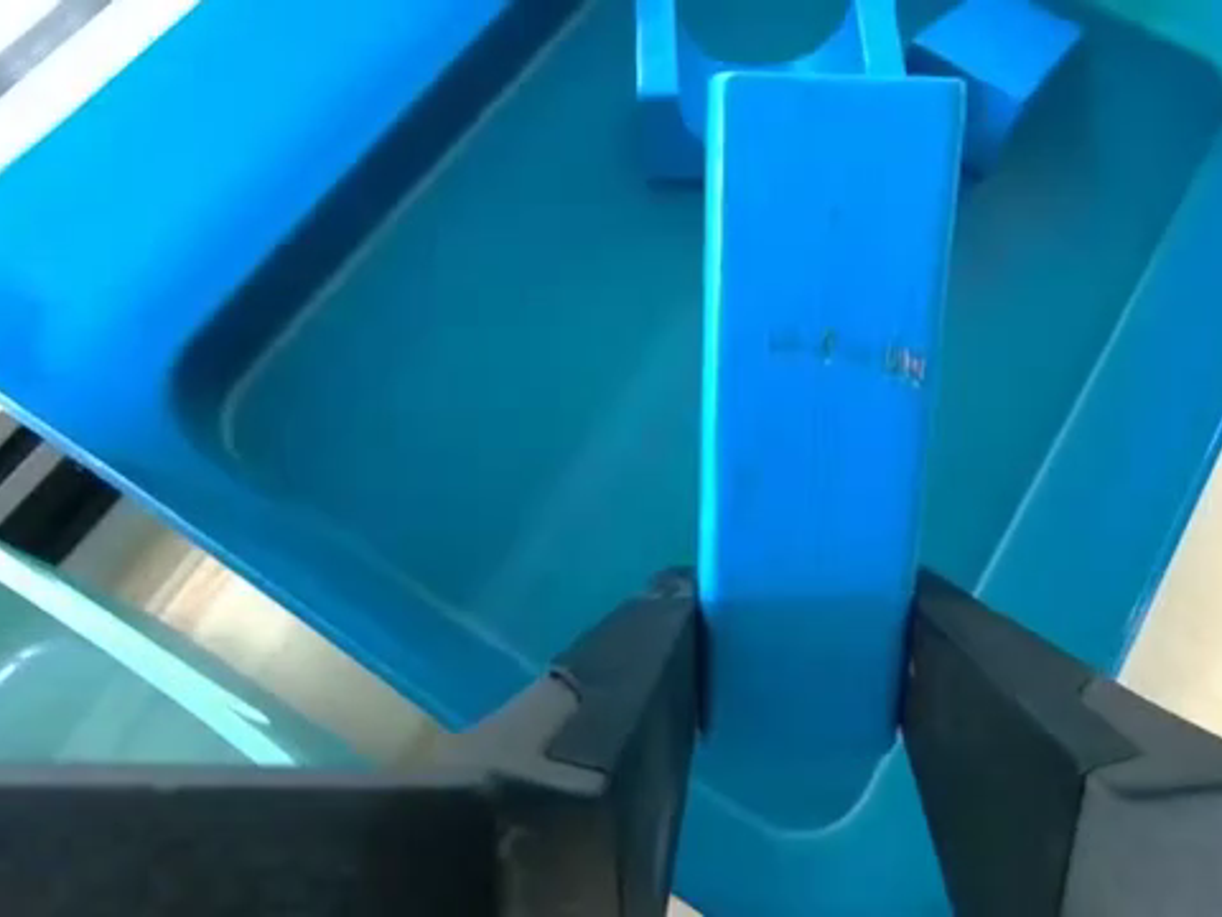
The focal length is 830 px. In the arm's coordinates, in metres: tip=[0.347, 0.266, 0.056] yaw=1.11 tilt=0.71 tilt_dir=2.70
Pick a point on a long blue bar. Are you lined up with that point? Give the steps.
Long blue bar: at (831, 406)
Going straight down, the gripper lands at: (804, 609)
Error right in the image: about 0.001 m
Error up in the image: about 0.015 m
Image right, in the arm's axes = (cos(yaw), sin(yaw)) = (cos(1.11), sin(1.11)) = (0.445, 0.896)
Image up, in the arm's axes = (-sin(yaw), cos(yaw)) = (-0.896, 0.445)
Move = error right * image right + error up * image up = 0.001 * (0.445, 0.896) + 0.015 * (-0.896, 0.445) = (-0.013, 0.008) m
Goal = tip + move = (0.347, 0.266) + (-0.013, 0.008) = (0.334, 0.274) m
Distance to move = sqrt((-0.013)^2 + 0.008^2) = 0.015 m
Lined up (within 0.02 m)? 0.015 < 0.02, so yes
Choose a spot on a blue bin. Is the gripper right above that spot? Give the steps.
Blue bin: at (291, 383)
Going straight down, the gripper lands at: (804, 609)
Error right in the image: about -0.110 m
Error up in the image: about 0.062 m
Image right, in the arm's axes = (cos(yaw), sin(yaw)) = (cos(1.11), sin(1.11)) = (0.445, 0.896)
Image up, in the arm's axes = (-sin(yaw), cos(yaw)) = (-0.896, 0.445)
Move = error right * image right + error up * image up = -0.110 * (0.445, 0.896) + 0.062 * (-0.896, 0.445) = (-0.105, -0.071) m
Goal = tip + move = (0.347, 0.266) + (-0.105, -0.071) = (0.242, 0.195) m
Distance to move = sqrt((-0.105)^2 + (-0.071)^2) = 0.127 m
Lined up (within 0.02 m)? 0.127 >= 0.02, so no
